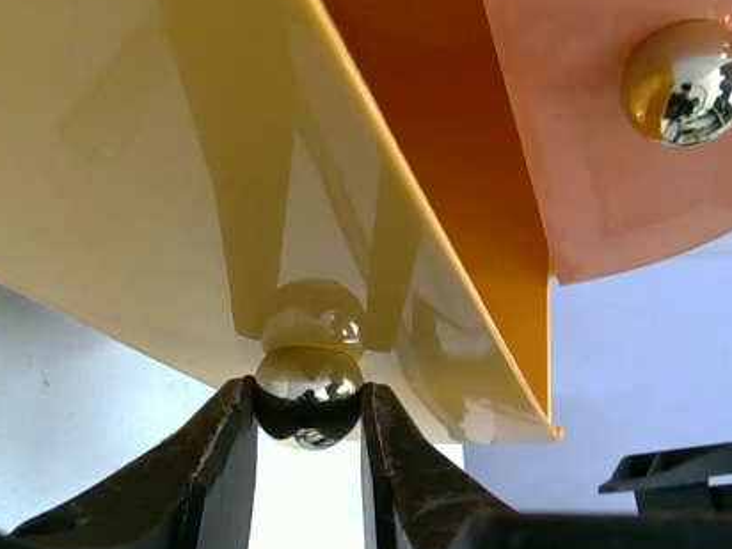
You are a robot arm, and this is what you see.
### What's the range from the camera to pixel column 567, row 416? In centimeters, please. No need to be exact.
86 centimeters

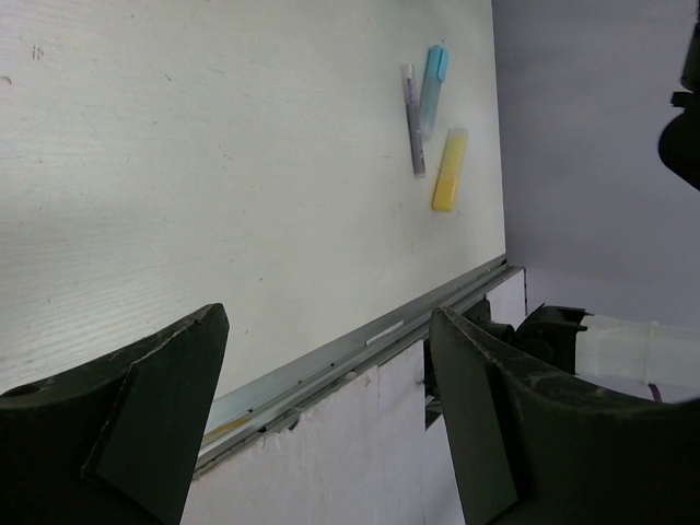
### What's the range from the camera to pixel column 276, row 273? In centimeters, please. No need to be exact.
32 centimeters

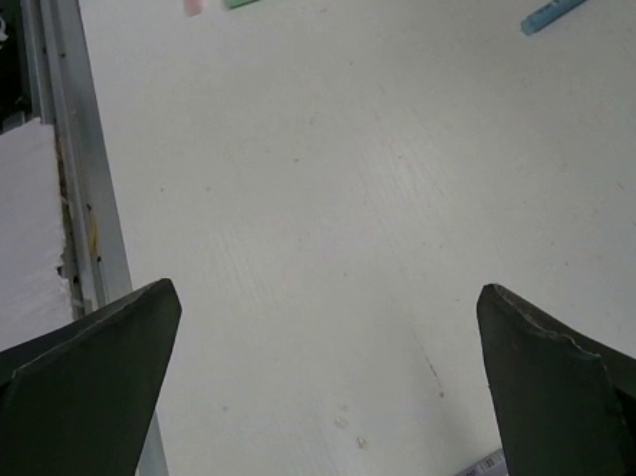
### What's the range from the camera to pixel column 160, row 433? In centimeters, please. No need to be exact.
33 centimeters

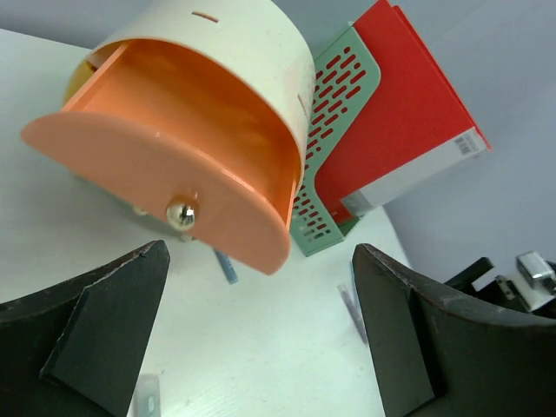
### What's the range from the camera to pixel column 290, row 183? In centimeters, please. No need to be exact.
33 centimeters

